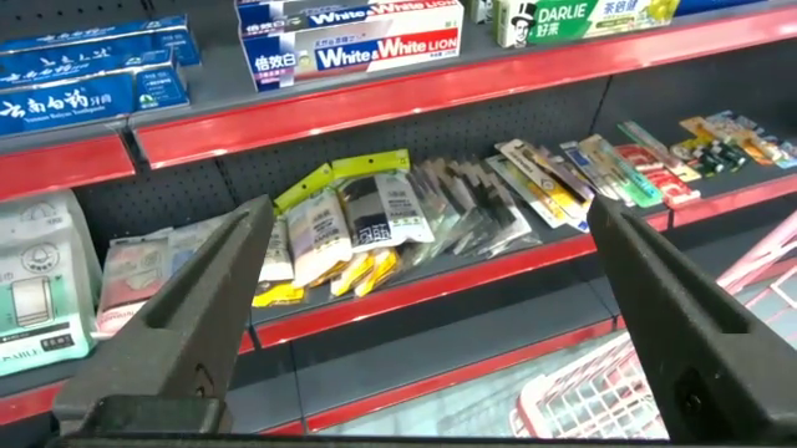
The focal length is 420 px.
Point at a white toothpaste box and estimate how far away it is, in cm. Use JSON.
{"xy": [377, 36], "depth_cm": 42.3}
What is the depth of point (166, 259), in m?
0.755
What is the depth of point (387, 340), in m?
1.082
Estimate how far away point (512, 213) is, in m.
0.811
